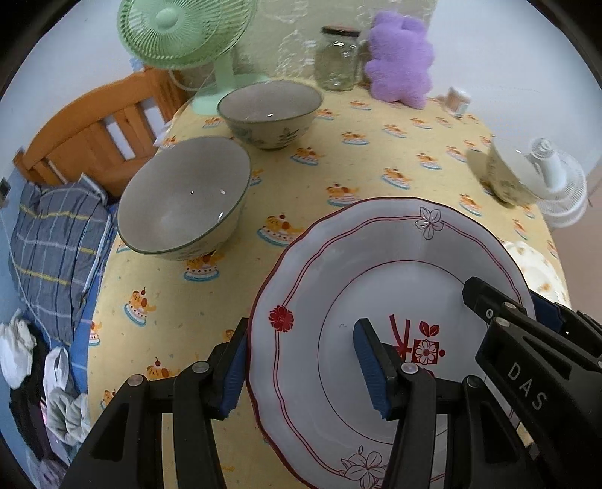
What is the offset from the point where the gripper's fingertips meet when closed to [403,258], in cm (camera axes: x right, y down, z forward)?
(6.3, -3.7, 0.6)

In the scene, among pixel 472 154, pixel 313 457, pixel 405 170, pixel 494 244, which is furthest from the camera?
pixel 472 154

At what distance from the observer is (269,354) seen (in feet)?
0.33

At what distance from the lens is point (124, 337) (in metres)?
0.17

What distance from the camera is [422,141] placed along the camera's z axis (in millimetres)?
301

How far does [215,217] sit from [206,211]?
0.041 feet

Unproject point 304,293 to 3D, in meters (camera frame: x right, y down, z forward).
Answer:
(0.000, 0.016, 0.118)

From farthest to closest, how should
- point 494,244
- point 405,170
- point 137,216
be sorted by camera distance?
point 405,170 → point 137,216 → point 494,244

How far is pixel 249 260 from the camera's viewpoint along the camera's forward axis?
21.0cm

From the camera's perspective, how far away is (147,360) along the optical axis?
6.49 inches

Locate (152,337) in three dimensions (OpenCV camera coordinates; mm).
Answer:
(-141, 70, 174)

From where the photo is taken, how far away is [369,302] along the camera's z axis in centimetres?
13.2

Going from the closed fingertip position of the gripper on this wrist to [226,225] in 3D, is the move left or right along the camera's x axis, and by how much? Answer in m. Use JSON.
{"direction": "left", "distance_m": 0.054}

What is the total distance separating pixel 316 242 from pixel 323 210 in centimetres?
11.9

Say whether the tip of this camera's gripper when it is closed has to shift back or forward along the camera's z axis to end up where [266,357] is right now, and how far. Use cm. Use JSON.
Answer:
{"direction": "back", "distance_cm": 3.1}

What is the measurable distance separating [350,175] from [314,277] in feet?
0.60

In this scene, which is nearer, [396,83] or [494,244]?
[494,244]

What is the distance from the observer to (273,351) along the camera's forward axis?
4.02 inches

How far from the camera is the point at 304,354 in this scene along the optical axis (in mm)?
112

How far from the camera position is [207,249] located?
0.542ft

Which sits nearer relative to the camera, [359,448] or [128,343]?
[359,448]

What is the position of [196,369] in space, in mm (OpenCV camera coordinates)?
(-40, 39, 72)

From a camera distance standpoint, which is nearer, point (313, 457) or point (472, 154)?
point (313, 457)

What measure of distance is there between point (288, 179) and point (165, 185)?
135 mm

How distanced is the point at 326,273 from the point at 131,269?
0.21 meters

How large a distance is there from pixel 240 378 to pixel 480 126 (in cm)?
66.0

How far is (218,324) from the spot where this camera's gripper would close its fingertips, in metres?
0.09
